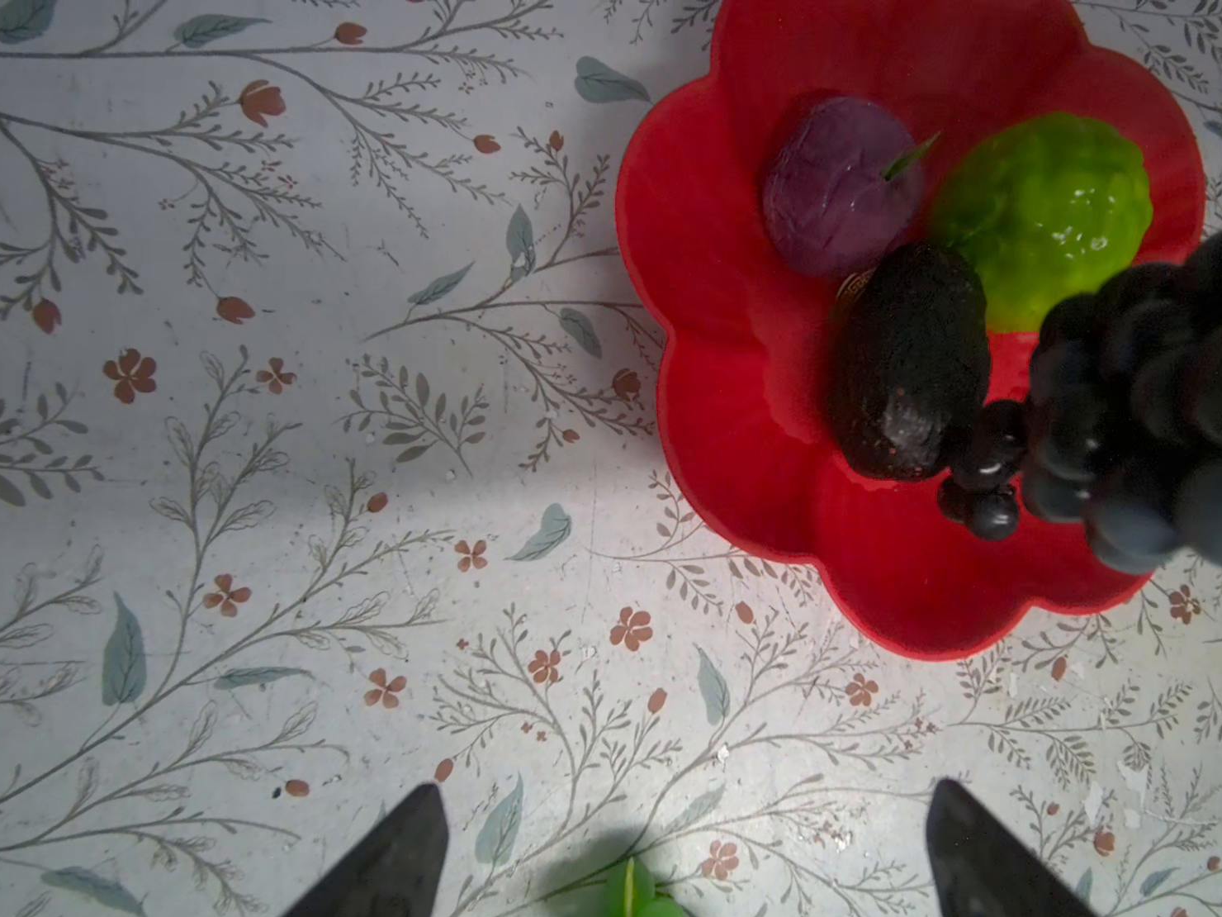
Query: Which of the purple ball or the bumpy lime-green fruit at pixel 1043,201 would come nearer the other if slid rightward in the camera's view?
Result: the purple ball
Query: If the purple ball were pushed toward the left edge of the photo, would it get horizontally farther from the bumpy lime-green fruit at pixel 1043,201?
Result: yes
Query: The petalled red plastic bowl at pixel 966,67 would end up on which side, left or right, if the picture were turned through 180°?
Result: left
